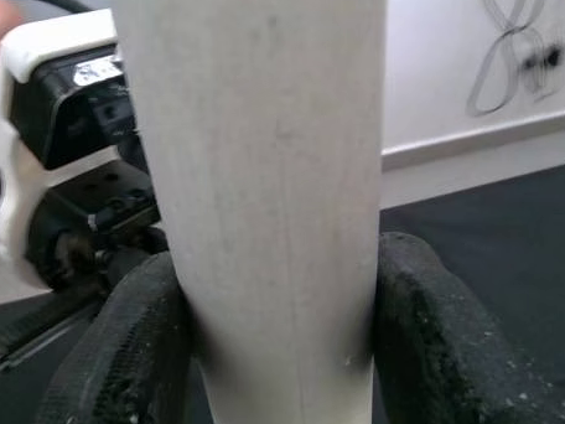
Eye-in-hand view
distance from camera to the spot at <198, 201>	6.7 centimeters.
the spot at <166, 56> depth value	5.9 centimeters.
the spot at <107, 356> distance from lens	6.5 centimeters.
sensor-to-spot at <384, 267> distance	8.3 centimeters.
